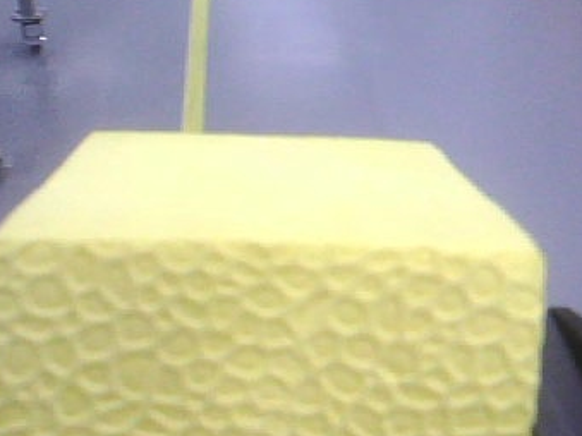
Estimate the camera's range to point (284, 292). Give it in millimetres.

85

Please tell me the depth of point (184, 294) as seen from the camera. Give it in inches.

3.3

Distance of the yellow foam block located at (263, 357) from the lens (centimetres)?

8.8

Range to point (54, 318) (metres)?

0.085

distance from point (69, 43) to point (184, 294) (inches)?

100.2

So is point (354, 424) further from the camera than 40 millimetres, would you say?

Yes

